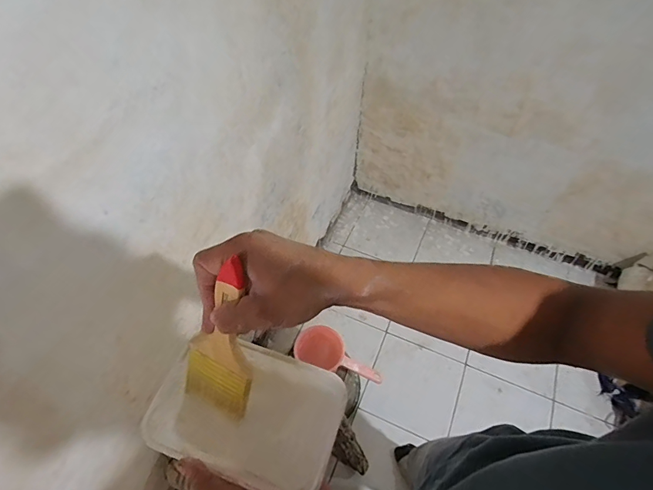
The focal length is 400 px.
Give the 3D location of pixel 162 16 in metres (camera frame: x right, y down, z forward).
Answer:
(-0.217, -0.302, 0.528)

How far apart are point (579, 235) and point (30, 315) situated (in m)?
1.790

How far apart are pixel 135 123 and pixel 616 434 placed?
62.7cm

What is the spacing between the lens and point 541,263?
1752mm

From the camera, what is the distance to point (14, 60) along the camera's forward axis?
0.394 meters

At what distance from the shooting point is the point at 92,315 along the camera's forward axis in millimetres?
618

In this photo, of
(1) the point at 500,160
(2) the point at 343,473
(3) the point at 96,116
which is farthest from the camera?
(1) the point at 500,160

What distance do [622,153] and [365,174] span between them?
90.5cm

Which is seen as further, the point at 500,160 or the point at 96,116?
the point at 500,160

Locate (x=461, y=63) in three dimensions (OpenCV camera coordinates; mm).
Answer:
(437, -588, 1310)

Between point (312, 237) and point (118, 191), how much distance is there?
1049 mm

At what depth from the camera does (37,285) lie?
1.669 feet

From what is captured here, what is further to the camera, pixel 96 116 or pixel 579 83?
pixel 579 83

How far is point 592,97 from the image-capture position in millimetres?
1262

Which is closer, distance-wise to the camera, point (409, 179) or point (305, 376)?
point (305, 376)

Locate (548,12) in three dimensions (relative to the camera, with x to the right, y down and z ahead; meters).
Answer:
(0.596, -0.625, 1.095)

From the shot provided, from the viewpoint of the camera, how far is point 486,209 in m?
1.702

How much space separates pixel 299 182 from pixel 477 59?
2.278 feet

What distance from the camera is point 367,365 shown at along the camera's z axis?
1.102m

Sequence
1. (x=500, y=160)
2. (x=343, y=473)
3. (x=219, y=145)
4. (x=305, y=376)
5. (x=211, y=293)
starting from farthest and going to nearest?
(x=500, y=160)
(x=343, y=473)
(x=219, y=145)
(x=305, y=376)
(x=211, y=293)

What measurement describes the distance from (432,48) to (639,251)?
1117 mm

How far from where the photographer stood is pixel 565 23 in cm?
109.7

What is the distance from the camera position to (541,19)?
3.622 feet
